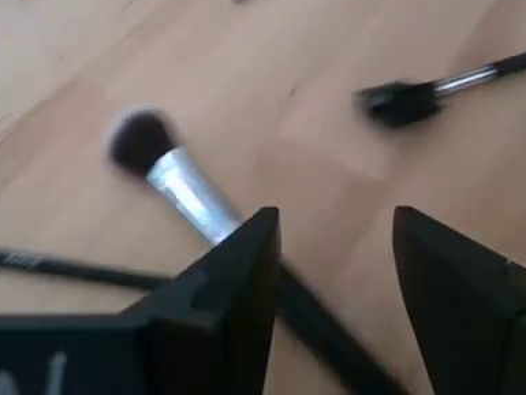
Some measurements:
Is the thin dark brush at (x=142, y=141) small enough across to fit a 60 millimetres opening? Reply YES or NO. YES
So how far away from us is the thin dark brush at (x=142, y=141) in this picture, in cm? 16.3 centimetres
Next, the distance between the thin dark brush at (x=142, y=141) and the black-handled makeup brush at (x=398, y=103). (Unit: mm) 94 millimetres
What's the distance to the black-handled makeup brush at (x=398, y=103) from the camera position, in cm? 15.5 centimetres
